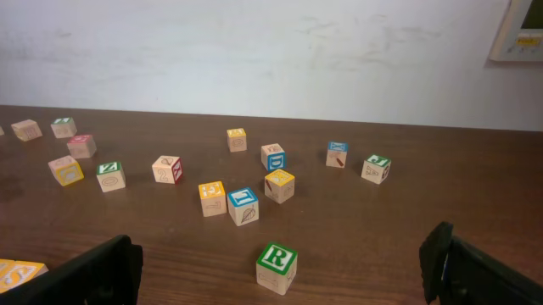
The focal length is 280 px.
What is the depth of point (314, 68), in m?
0.569
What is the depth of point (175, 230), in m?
0.331
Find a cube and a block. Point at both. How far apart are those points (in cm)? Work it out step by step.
Cube: at (212, 190), depth ≈ 35.0 cm
Block: at (277, 259), depth ≈ 25.8 cm
Gap in the image plane ≈ 9.6 cm
Depth gap = 35.0 - 25.8 = 9.2 cm
Distance = sqrt(gap in the image plane^2 + depth gap^2) = sqrt(9.6^2 + 9.2^2) = 13.3 cm
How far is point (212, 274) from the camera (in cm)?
27.9
